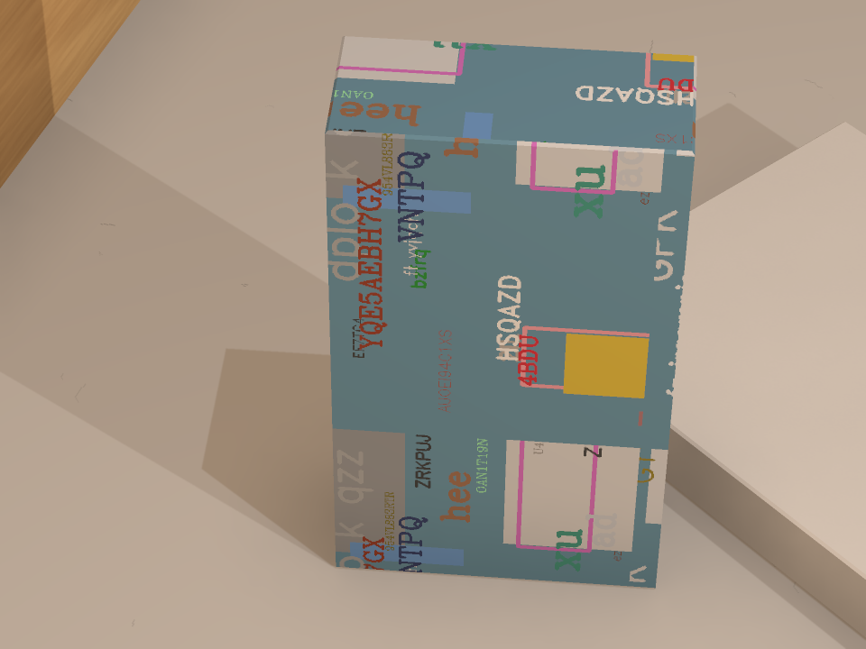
Input: The box at (505, 305) width in centimeters?
Output: Around 9 cm
Input: depth from camera for the box at (505, 305)
Measure in centimeters.
Output: Around 72 cm
